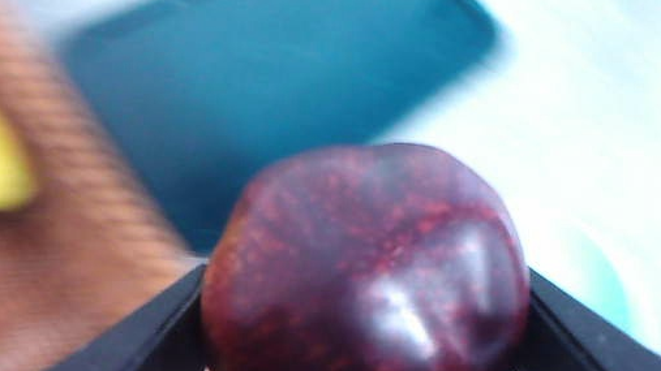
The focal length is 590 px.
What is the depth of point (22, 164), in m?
0.286
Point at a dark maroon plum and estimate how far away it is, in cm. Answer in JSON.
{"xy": [365, 297], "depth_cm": 8.3}
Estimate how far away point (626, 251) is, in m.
0.390
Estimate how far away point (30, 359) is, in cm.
27.2
